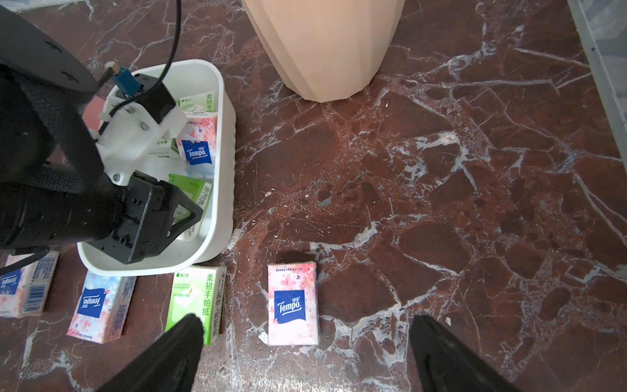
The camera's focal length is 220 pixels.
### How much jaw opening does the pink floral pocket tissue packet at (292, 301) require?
5.1 centimetres

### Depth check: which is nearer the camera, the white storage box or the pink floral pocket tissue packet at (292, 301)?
The pink floral pocket tissue packet

